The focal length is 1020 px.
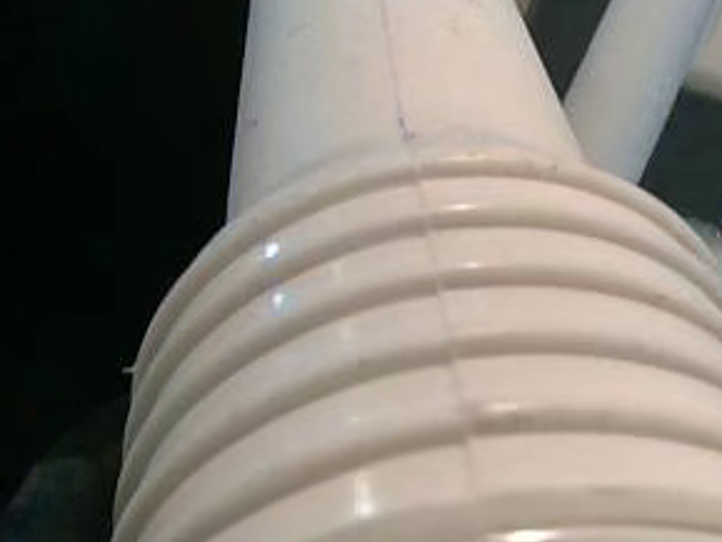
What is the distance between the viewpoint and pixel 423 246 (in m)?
0.060

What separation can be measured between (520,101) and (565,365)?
32 mm

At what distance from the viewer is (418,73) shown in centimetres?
8.1

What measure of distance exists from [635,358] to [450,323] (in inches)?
0.42

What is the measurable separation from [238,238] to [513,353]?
0.021 metres

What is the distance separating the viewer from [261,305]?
0.204 ft

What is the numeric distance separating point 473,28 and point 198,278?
0.121ft

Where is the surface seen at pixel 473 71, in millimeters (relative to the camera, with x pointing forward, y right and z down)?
(82, 9, -16)

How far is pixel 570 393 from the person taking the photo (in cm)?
5.5

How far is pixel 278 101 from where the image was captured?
8.6 cm

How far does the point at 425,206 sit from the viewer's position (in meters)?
0.061

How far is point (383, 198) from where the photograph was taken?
0.207ft

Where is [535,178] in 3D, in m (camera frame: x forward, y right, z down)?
(0.064, 0.011, -0.006)

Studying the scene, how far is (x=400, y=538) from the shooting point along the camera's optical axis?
0.053 meters

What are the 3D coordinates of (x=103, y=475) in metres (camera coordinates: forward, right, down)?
(0.069, -0.017, 0.014)

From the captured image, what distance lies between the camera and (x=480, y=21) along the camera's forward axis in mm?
91

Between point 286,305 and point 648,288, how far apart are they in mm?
22

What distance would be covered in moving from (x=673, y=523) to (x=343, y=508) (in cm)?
1.7
